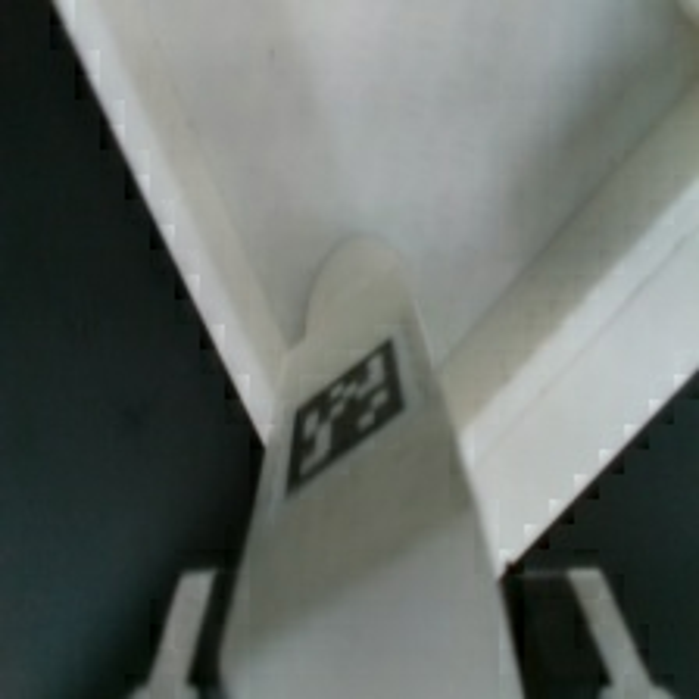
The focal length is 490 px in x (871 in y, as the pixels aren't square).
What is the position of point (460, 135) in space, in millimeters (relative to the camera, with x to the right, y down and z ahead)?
(29, -33, 137)

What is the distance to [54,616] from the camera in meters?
0.158

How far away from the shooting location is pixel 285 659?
6.4cm

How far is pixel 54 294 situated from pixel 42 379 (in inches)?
0.61

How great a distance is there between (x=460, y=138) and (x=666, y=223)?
0.051 m

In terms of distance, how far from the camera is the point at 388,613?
64 mm

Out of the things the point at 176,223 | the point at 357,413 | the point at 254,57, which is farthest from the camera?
the point at 254,57

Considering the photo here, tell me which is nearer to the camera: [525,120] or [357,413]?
[357,413]

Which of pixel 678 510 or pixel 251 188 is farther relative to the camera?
pixel 678 510

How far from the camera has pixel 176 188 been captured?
108mm

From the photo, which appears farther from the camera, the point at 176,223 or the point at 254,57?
the point at 254,57

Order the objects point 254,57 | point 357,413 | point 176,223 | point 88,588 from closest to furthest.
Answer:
point 357,413 < point 176,223 < point 254,57 < point 88,588

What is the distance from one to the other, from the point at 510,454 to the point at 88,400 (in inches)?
4.71

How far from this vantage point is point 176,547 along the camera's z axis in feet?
0.513

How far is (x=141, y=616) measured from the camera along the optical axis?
160mm

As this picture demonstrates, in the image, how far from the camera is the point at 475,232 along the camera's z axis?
0.467 ft

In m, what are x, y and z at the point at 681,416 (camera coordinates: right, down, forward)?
(0.106, 0.013, 0.160)

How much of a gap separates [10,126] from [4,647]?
0.313 feet

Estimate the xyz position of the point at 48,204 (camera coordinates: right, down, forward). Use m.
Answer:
(-0.083, -0.021, 0.134)

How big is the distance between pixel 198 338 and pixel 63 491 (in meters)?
0.050

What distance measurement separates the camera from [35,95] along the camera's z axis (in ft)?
0.422

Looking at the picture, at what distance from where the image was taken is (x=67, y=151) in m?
0.132

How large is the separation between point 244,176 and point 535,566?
0.118 metres
